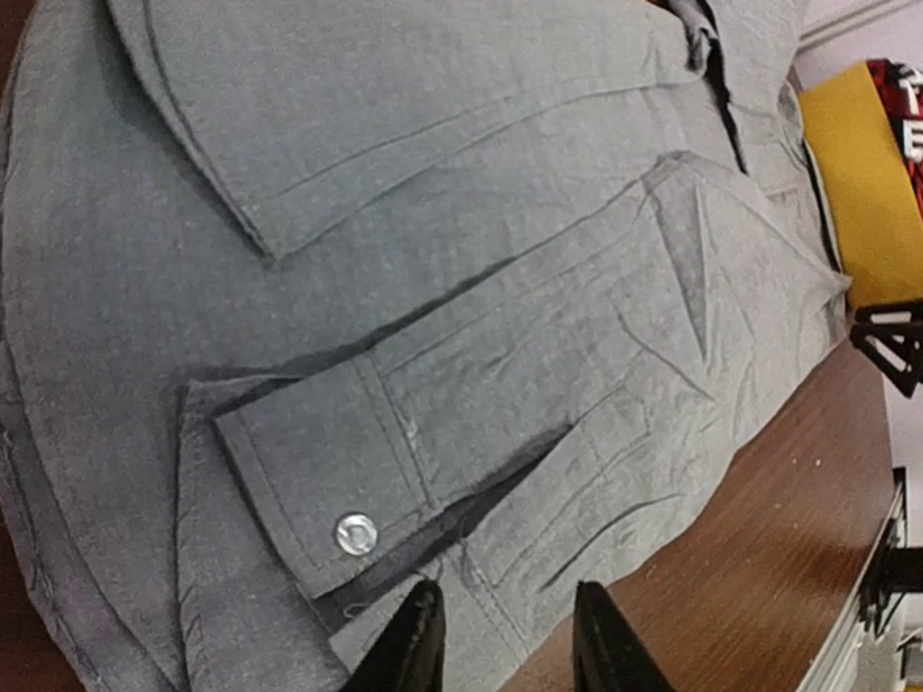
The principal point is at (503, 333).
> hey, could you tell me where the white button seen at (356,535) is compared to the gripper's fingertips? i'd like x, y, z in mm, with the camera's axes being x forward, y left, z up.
(47, 44, -5)
